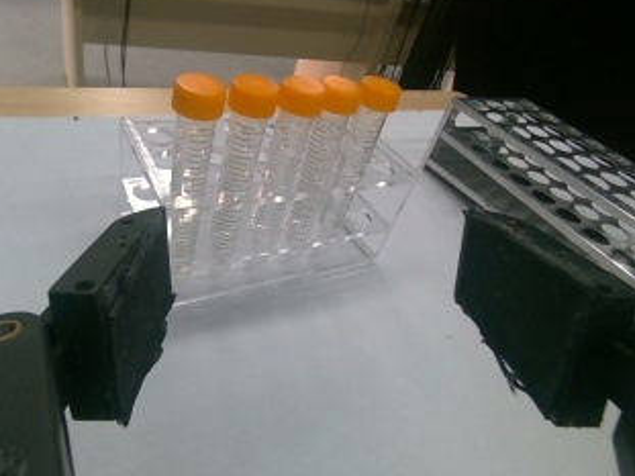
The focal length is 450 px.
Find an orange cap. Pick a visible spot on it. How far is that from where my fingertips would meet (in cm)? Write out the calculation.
Where the fingertips would meet: pixel (308, 239), depth ~ 11.2 cm
Orange cap: pixel (199, 90), depth ~ 17.1 cm
Ahead = object depth - fingertip depth = 17.1 - 11.2 = 5.9 cm
Right of the fingertips ~ -3.7 cm
Down from the fingertips ~ -5.6 cm
Straight-line distance = sqrt(ahead**2 + right**2 + down**2) = sqrt(5.9**2 + (-3.7)**2 + (-5.6)**2) = 8.9 cm
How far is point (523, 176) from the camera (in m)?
0.356
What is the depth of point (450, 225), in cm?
36.4
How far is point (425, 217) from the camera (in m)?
0.365
